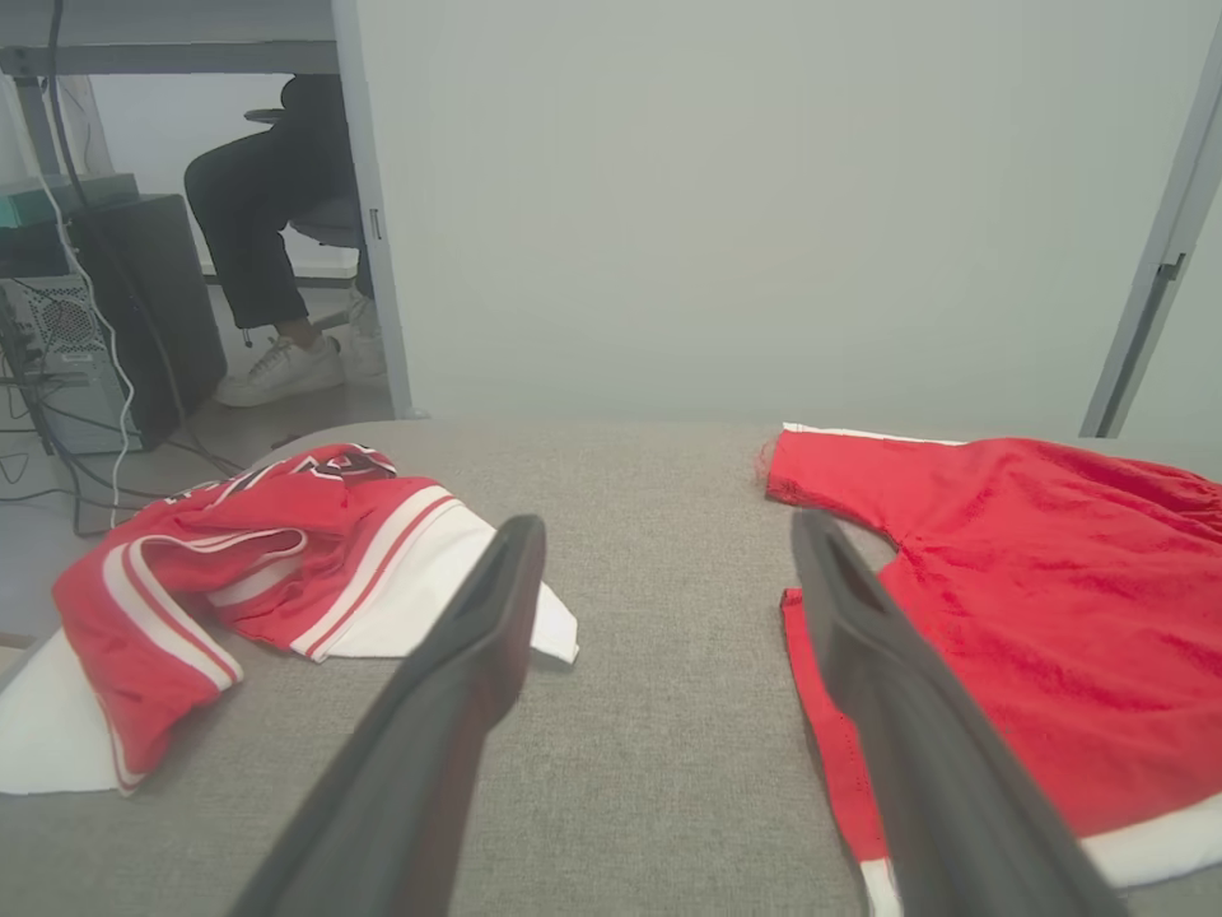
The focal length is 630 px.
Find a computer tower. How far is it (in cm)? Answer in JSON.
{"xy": [134, 233], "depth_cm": 113.3}
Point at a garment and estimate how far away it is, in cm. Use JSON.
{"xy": [1214, 704], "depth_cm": 25.1}
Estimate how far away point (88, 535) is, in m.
1.08
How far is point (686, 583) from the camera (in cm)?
33.9
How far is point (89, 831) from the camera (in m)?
0.22
